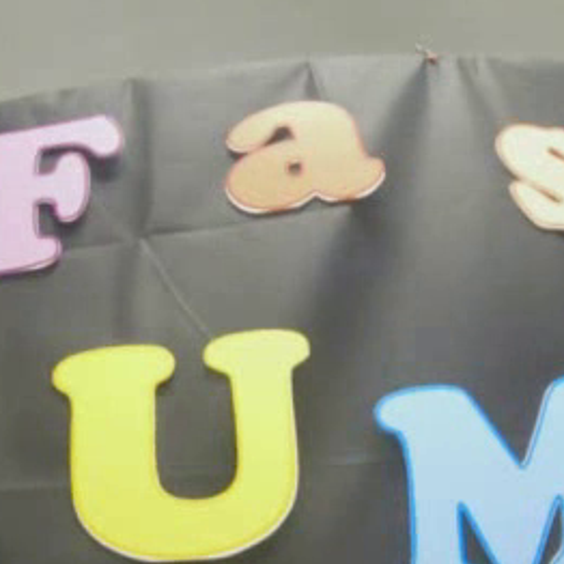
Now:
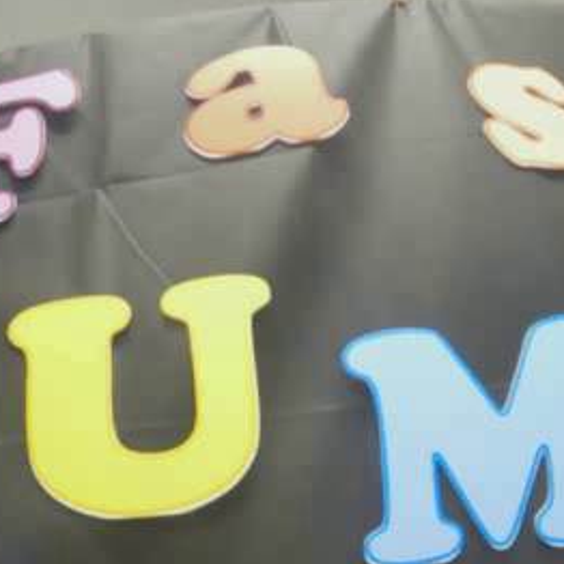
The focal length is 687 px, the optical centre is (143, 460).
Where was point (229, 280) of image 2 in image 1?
[270, 335]
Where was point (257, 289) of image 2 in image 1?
[296, 344]
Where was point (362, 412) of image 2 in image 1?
[393, 464]
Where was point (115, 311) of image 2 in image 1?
[159, 360]
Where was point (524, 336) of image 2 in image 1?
[543, 394]
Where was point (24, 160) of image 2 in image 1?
[69, 206]
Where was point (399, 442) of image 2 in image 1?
[426, 493]
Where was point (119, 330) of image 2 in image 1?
[163, 379]
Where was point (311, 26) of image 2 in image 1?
[347, 82]
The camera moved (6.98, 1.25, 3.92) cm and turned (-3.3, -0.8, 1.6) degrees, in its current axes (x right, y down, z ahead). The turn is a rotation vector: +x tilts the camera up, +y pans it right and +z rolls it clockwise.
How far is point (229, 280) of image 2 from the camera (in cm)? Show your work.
In image 1: (270, 335)
Lens distortion: too large to triangulate
Estimated depth ≈ 89.6 cm
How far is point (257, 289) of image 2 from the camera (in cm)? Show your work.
In image 1: (296, 344)
Lens distortion: too large to triangulate
Estimated depth ≈ 88.3 cm
